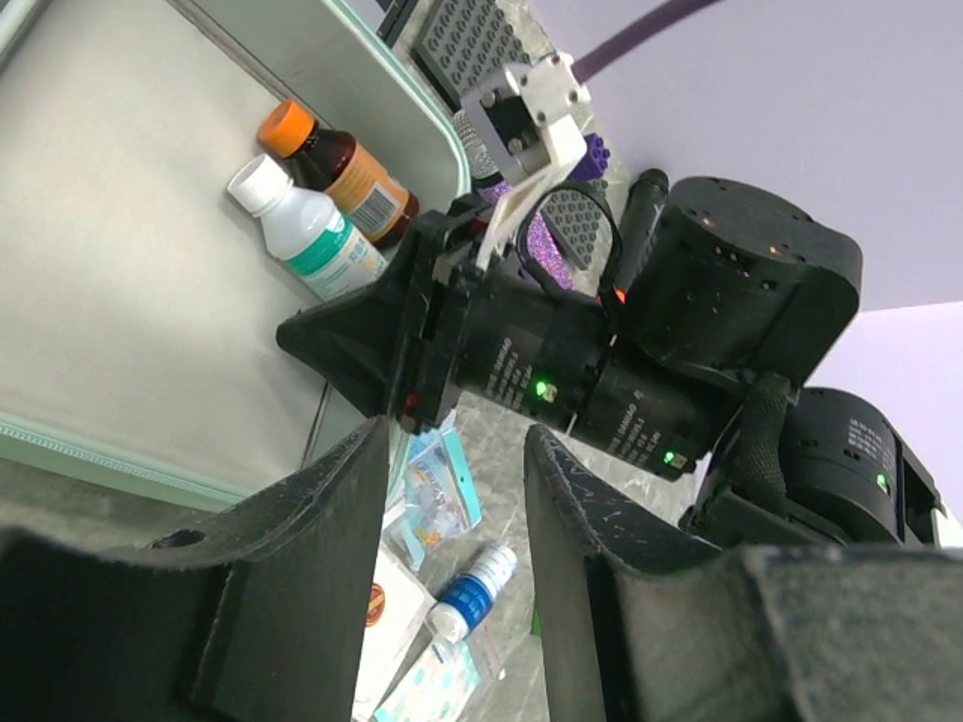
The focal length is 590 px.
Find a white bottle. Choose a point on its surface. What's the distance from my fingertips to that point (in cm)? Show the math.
Where the fingertips would meet: at (455, 434), depth ≈ 14.9 cm
White bottle: at (319, 244), depth ≈ 32.8 cm
Forward = object depth − fingertip depth = 32.8 − 14.9 = 17.9 cm
Right of the fingertips ≈ -8.3 cm
Down from the fingertips ≈ -8.5 cm
Distance = √(forward² + right² + down²) = √(17.9² + (-8.3)² + (-8.5)²) = 21.5 cm
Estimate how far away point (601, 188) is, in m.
0.680
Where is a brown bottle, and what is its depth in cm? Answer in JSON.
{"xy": [333, 164], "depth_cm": 34.3}
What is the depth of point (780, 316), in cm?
19.1
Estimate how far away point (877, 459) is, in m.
0.219
